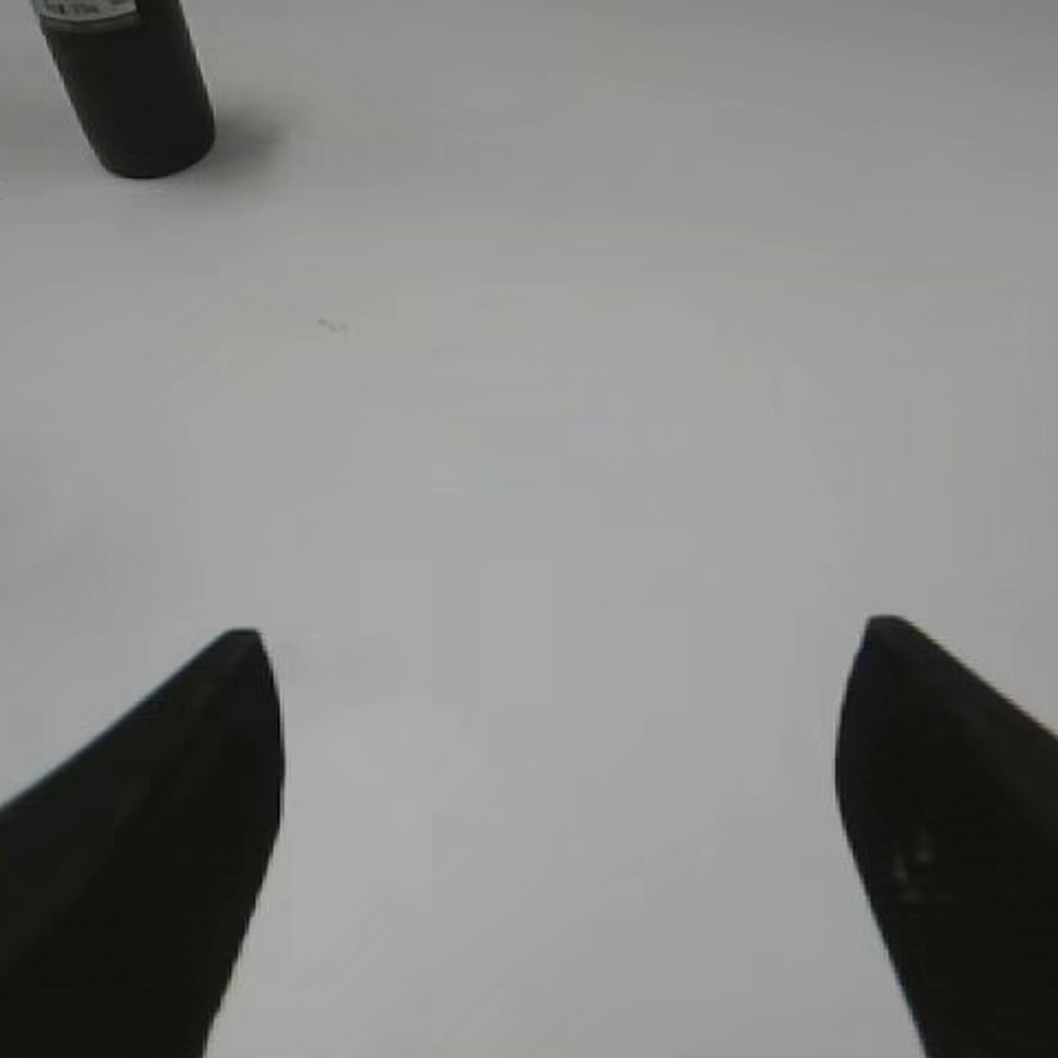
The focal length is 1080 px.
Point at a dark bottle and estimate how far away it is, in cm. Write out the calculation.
Pixel: (124, 56)
Edge pixels: (71, 96), (196, 59)
Span in pixels = √((196 − 71)² + (96 − 59)²) = 130 px
Actual span ≈ 5.6 cm
Distance from the camera = focal length × actual span ÷ span in pixels = 1080 × 5.6 ÷ 130 = 46.5 cm
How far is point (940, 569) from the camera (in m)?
0.371
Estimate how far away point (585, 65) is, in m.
0.562
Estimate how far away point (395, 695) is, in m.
0.344
